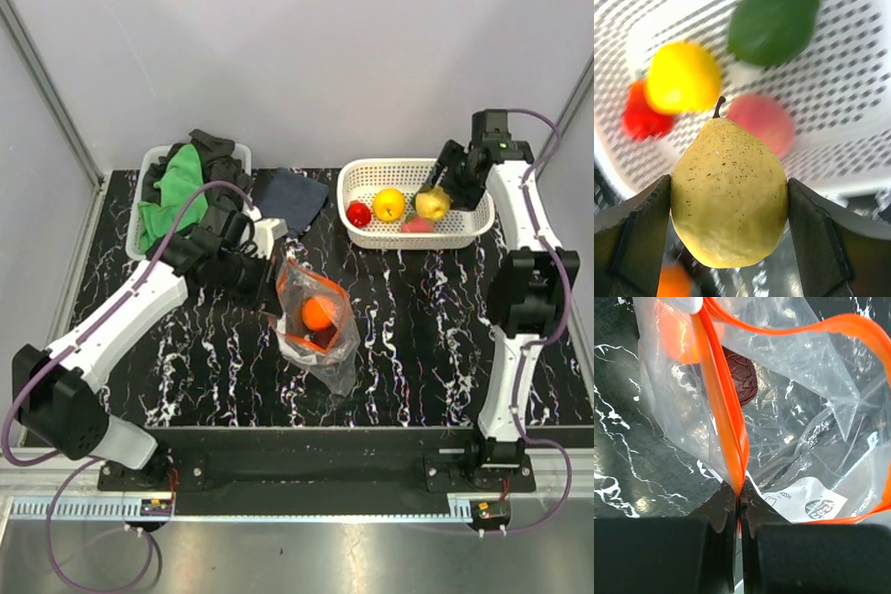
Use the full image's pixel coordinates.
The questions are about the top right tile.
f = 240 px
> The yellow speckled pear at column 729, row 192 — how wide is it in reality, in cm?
7.0 centimeters
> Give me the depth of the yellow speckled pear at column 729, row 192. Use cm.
12.1 centimeters
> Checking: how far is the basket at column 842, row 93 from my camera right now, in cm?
24.1 centimeters
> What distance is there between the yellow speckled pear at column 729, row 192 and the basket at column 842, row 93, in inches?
7.1 inches
